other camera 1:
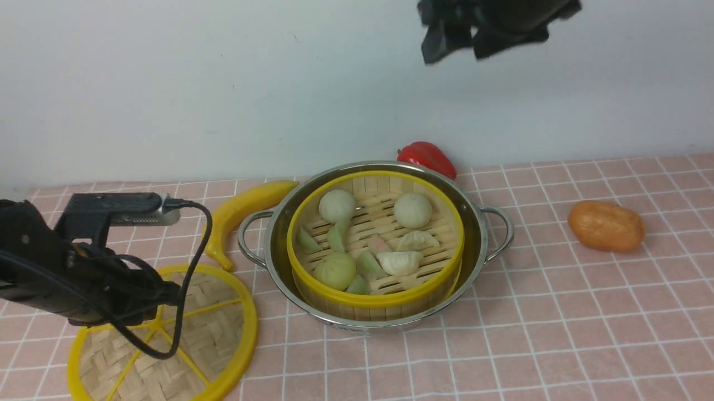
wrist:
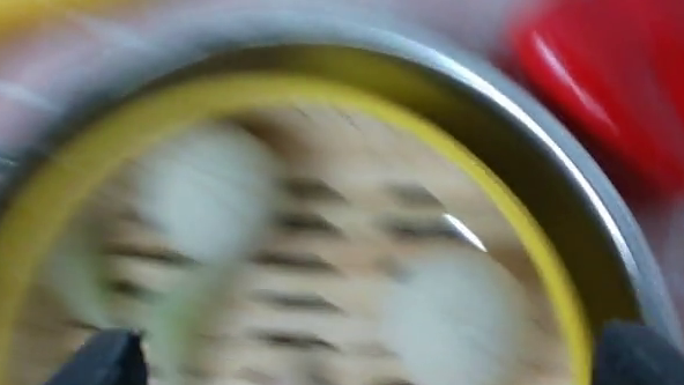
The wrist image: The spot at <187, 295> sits 369 mm from the camera.
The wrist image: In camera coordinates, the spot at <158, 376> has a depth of 361 mm.
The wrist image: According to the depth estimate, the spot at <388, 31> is 379 mm from the camera.
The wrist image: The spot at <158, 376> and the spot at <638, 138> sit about 184 mm from each other.
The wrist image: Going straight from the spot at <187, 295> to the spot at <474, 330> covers 103 mm.
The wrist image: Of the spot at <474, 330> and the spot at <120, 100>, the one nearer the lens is the spot at <474, 330>.
